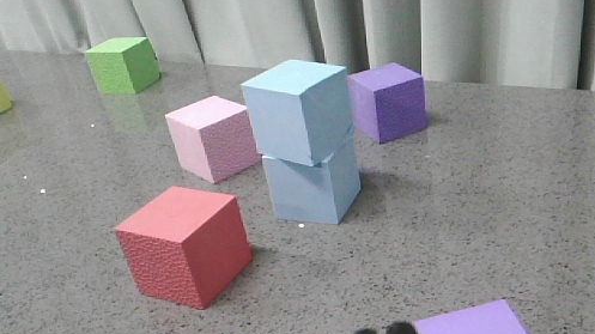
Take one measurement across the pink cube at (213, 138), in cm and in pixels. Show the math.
Real size ≈ 8.5 cm
Endpoints: (201, 100), (227, 178)
Size in the image = √((227 - 201)² + (178 - 100)²) = 82 px
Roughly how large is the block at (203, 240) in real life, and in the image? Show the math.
Real size ≈ 8.6 cm
Endpoints: (130, 270), (244, 225)
Size in the image = √((244 - 130)² + (270 - 225)²) = 123 px
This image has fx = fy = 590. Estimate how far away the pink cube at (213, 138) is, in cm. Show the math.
Distance from the camera = focal length × real size / size in the image = 590 × 8.5 / 82 = 61.2 cm
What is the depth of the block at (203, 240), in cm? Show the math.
Distance from the camera = focal length × real size / size in the image = 590 × 8.6 / 123 = 41.3 cm
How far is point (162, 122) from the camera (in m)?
0.728
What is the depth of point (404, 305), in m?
0.408
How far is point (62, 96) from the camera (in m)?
0.845
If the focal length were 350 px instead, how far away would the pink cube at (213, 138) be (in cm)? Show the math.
Distance from the camera = focal length × real size / size in the image = 350 × 8.5 / 82 = 36.3 cm
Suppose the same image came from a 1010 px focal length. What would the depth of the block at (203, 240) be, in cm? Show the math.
Distance from the camera = focal length × real size / size in the image = 1010 × 8.6 / 123 = 70.6 cm
